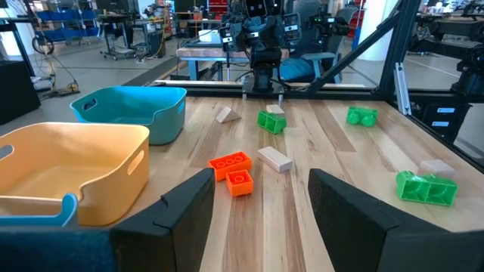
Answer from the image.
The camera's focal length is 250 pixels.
**Question:** State the gripper-frame displacement from the fingertips to the green block at (429, 189).
**Answer:** right 9.5 inches / down 4.8 inches / forward 7.5 inches

**Question:** What's the lateral misalignment of the small red-orange block at (239, 180) relative to the jaws?
**Answer:** left 0.7 inches

